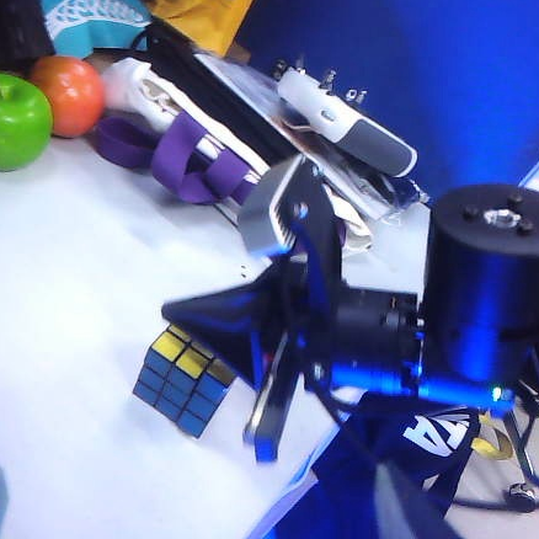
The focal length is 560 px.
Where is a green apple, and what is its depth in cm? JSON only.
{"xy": [3, 119], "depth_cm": 45.9}
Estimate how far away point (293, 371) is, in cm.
30.2
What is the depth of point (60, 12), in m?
0.608
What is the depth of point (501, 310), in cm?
24.2
